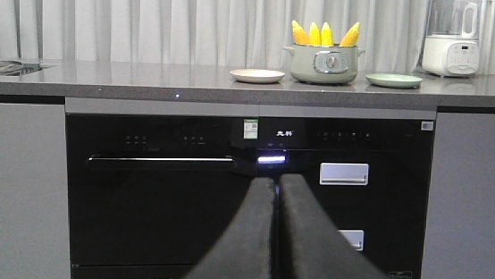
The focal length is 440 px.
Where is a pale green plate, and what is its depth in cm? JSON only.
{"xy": [393, 80], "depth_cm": 151.6}
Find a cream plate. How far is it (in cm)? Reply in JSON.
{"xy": [256, 74], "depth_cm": 163.4}
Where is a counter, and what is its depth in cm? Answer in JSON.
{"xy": [269, 90], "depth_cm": 139.0}
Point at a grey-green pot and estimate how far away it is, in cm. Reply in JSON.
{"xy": [323, 63], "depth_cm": 148.1}
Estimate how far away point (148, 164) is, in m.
1.391
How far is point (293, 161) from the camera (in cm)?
145.0
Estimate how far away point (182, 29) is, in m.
1.960
